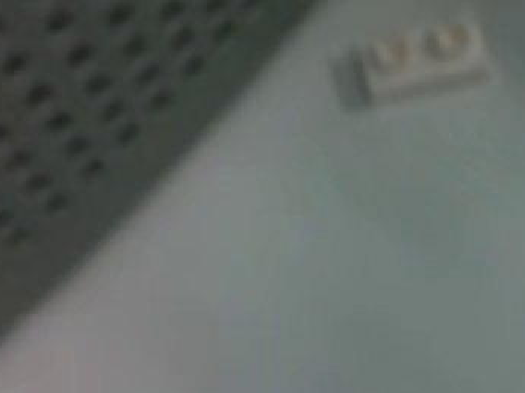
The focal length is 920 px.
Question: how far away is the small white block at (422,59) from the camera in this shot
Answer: about 23 centimetres

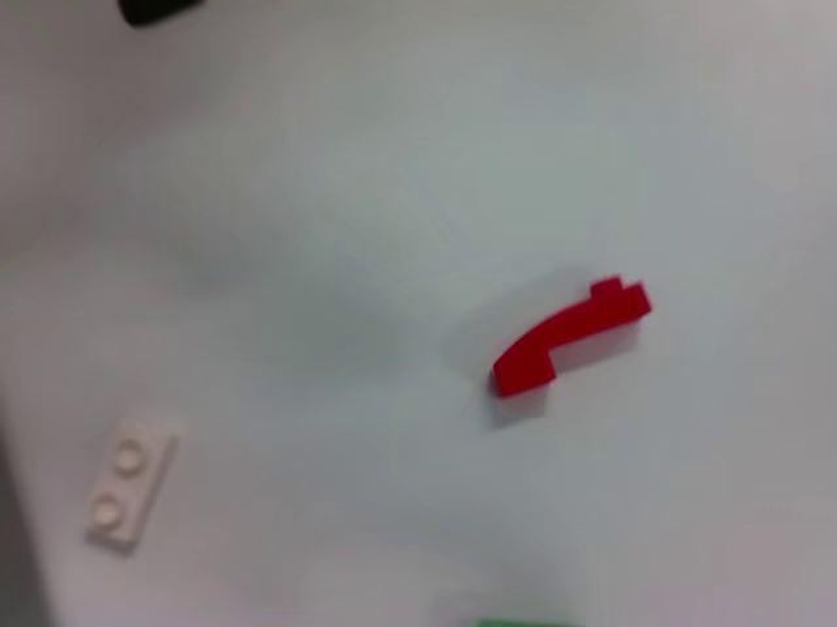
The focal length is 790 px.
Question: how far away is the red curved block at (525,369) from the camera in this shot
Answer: about 22 centimetres

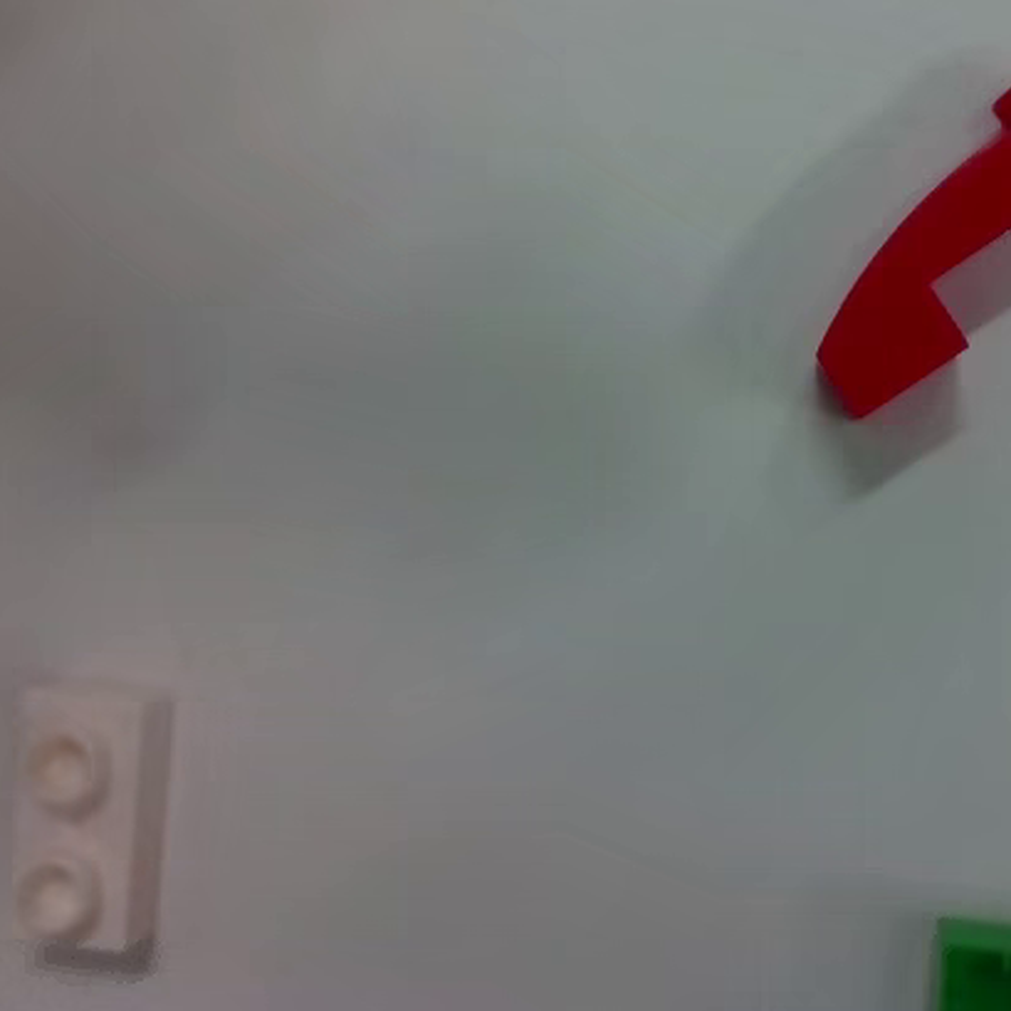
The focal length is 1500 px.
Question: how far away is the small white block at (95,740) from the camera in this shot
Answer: about 19 centimetres

